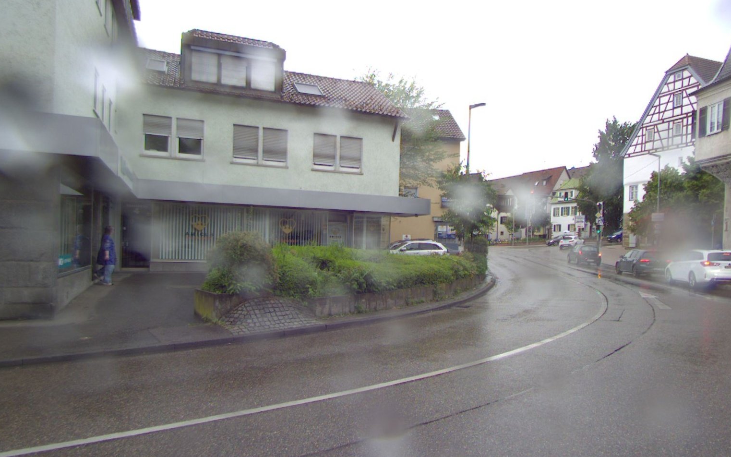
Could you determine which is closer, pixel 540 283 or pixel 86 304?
pixel 86 304

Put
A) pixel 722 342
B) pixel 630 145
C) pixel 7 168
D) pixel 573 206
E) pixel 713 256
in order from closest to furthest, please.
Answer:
pixel 722 342 → pixel 7 168 → pixel 713 256 → pixel 630 145 → pixel 573 206

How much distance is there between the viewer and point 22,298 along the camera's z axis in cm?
835

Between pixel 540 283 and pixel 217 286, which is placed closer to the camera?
pixel 217 286

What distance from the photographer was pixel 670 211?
136 feet

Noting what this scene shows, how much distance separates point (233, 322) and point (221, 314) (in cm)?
48

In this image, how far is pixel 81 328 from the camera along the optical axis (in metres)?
7.87

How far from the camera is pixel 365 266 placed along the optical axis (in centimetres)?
1124

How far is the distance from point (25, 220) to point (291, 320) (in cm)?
513

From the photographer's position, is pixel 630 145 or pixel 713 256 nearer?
pixel 713 256

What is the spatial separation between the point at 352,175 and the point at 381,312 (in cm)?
1040

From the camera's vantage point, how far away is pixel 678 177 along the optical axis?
136 feet

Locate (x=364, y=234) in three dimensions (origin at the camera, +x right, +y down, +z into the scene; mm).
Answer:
(-42, 242, 21420)

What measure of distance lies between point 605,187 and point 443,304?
69007 millimetres

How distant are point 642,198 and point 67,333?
158 feet

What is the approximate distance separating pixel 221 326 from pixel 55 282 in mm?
3497

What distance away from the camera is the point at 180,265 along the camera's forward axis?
17.8 m

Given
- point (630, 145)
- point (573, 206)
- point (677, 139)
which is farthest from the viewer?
point (573, 206)

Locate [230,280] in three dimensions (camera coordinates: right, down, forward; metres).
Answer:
(-2.66, 0.98, 9.22)

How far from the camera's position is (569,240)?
55125 mm

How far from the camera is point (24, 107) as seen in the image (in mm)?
7957

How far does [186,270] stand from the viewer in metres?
17.7

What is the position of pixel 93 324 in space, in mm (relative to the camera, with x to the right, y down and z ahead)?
(-4774, 1624, 8113)
